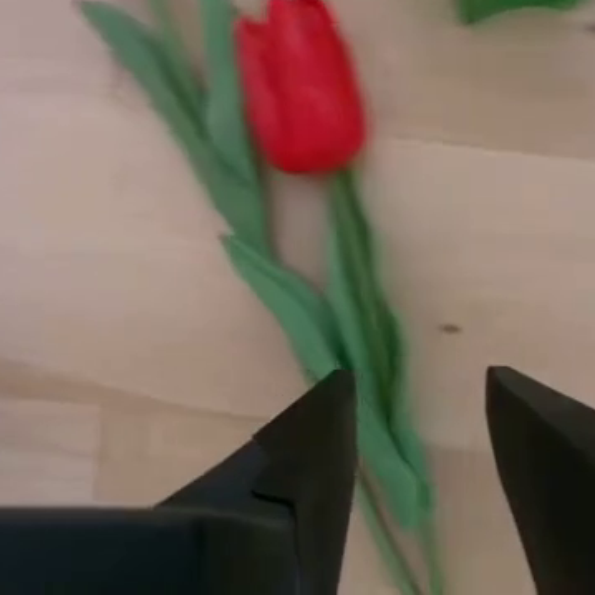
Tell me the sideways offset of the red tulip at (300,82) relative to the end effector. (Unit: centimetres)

For the red tulip at (300,82): 2.7 centimeters to the left.

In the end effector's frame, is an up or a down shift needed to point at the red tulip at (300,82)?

To aim directly at the red tulip at (300,82), the end effector must shift, in its own frame, up.

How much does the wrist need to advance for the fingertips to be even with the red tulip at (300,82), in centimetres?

4.9 centimeters along the approach axis.

